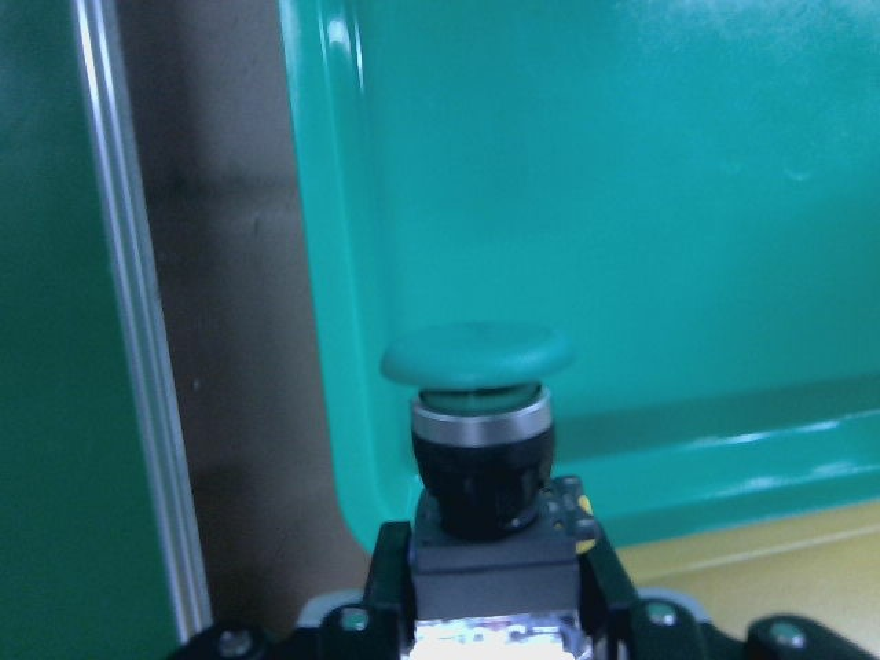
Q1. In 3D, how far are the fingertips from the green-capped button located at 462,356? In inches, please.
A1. approximately 2.4 in

